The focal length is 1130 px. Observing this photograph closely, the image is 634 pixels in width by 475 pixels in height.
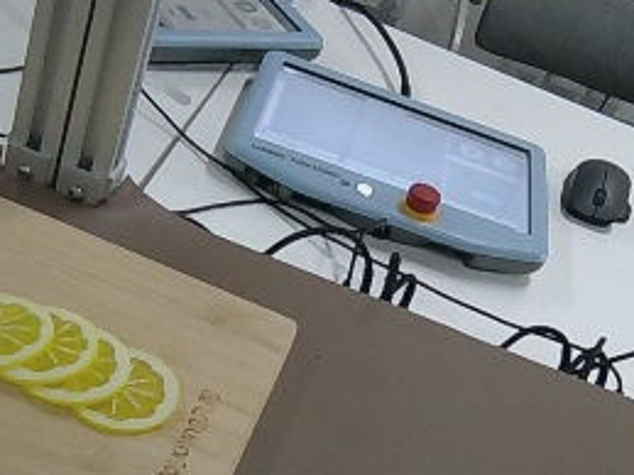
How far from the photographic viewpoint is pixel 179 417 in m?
0.562

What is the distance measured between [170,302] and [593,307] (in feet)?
1.630

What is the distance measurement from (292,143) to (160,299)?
401mm

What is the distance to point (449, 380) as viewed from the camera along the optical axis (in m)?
0.681

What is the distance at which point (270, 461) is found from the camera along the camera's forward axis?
58.1 cm

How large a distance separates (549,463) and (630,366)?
32.4 centimetres

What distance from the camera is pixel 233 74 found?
44.72 inches

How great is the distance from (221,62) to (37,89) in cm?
48.5

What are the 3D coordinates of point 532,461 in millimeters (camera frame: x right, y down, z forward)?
(125, 130, 644)

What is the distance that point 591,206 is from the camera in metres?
1.123

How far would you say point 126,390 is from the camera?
56.1 cm

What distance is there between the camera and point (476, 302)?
3.089 ft

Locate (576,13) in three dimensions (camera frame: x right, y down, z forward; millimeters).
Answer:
(485, -417, 2122)

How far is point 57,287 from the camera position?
0.612 m

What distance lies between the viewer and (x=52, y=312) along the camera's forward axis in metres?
0.583

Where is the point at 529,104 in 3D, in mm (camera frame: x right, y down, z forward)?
(247, -154, 1311)

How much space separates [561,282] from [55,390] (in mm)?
587

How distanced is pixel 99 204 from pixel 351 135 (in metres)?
0.400
